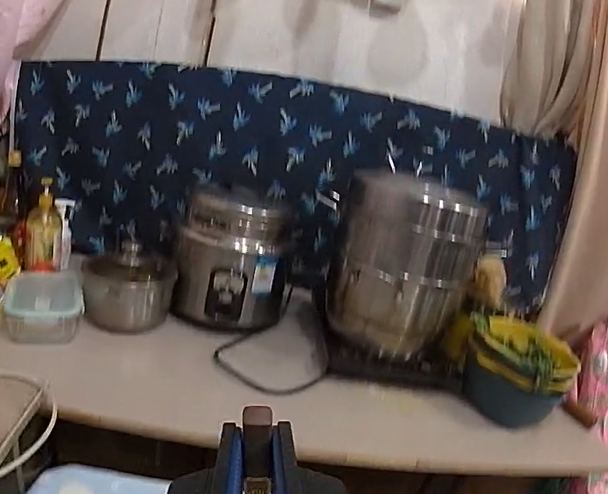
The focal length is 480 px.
Tell me how far into the scene the spot at column 69, row 11 sits, measured from the camera. Give it in cm. Roughly is fine. Say it as you would aloud.

one hundred six centimetres

Let me know the depth of the spot at column 102, row 384. Give it in cm. Roughly is fine. Say it as you would aloud.

sixty-seven centimetres

Compute the norm of the vector from the spot at column 102, row 384 to the spot at column 229, row 168. Give it in cm. Roughly is fine. Say it as you would aloud.

sixty-two centimetres

Checking: how far is the spot at column 229, row 168 from my camera right now (cm)? Roughly is fine. Say it as you would aloud.

one hundred twelve centimetres

i need the depth for the spot at column 553, row 96
Give it in cm. Roughly is fine. Say it as you would aloud.

one hundred twelve centimetres

What is the depth value of the spot at column 263, row 21 (cm)? Roughly is fine. Say it as you would aloud.

one hundred fourteen centimetres

